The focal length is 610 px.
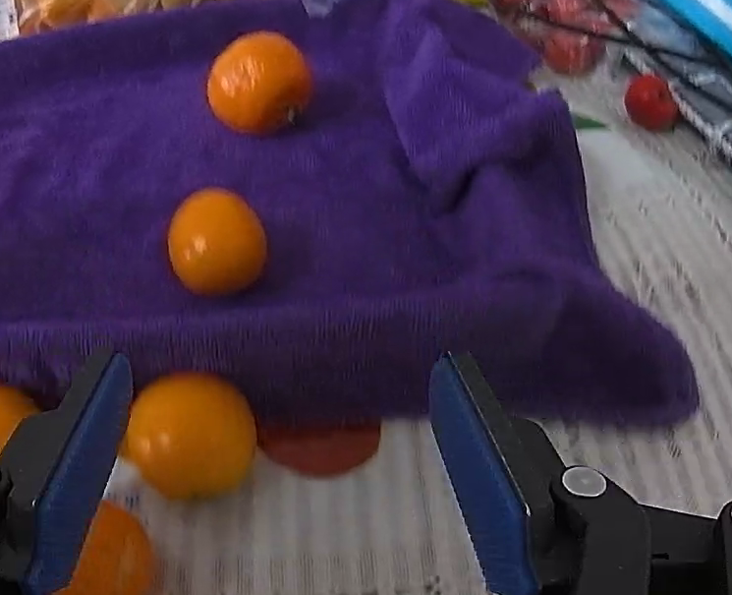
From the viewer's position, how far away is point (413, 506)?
15.7 centimetres

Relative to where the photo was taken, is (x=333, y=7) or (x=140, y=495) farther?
(x=333, y=7)

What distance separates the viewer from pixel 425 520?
6.07 inches

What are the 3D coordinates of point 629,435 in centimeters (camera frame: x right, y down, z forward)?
(7.9, 4.3, 16.7)

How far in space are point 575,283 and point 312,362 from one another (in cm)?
7.2

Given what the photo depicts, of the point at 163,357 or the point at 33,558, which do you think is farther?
the point at 163,357

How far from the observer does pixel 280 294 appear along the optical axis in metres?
0.195

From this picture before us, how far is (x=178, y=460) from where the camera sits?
14.1cm

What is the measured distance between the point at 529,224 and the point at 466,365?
76 millimetres

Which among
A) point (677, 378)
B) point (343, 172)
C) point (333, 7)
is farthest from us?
point (333, 7)

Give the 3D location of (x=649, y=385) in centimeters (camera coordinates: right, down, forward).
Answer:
(8.5, 2.8, 16.7)

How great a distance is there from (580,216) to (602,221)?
2.7 centimetres

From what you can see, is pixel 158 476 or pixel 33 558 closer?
pixel 33 558

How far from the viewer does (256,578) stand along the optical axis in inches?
5.64

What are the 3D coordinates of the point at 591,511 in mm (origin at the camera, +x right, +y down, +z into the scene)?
(32, 30, 77)

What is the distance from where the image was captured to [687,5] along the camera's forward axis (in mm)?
276

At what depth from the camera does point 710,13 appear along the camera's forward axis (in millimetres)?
263

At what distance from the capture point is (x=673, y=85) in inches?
10.02

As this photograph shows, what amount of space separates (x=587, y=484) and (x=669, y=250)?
6.24 inches

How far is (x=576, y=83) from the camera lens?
11.20 inches

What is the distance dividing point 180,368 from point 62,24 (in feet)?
0.905

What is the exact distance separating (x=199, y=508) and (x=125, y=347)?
49 millimetres

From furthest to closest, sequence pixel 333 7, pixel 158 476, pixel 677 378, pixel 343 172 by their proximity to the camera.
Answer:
pixel 333 7
pixel 343 172
pixel 677 378
pixel 158 476
